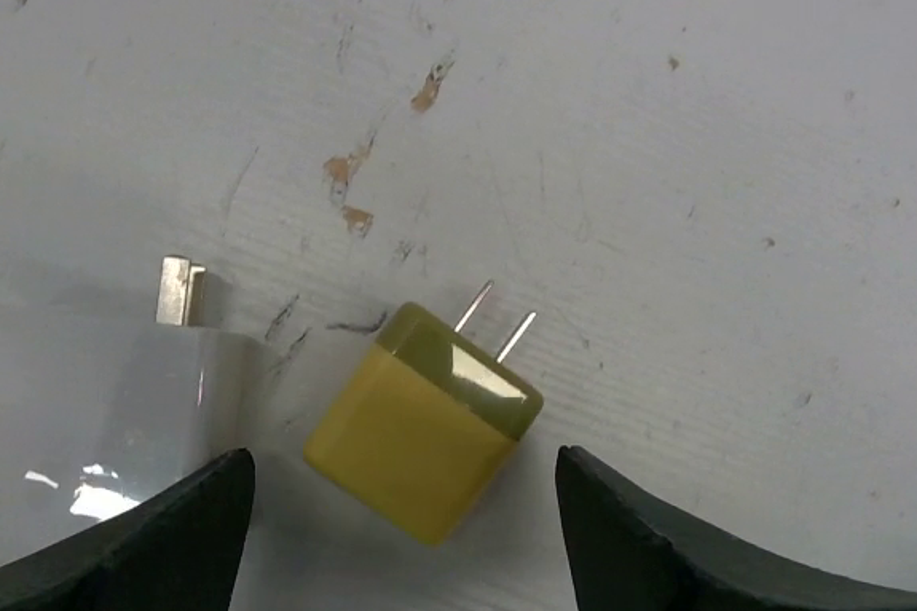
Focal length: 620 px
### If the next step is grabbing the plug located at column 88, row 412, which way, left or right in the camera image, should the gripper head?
Left.

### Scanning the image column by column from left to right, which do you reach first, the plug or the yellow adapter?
The plug.

